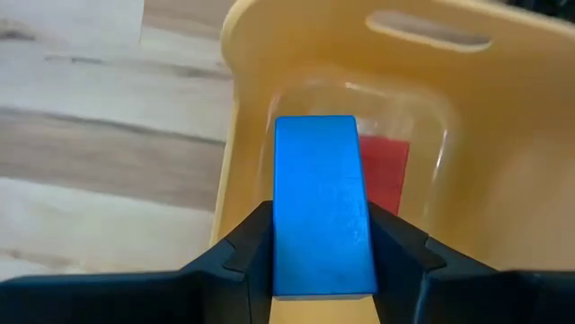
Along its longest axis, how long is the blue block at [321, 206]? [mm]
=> 59 millimetres.
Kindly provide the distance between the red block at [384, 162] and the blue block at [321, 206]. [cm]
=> 8.3 centimetres.
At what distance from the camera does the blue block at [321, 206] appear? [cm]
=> 9.0 centimetres.
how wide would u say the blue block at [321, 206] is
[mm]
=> 29 millimetres.
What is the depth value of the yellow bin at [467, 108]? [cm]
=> 15.4 centimetres.
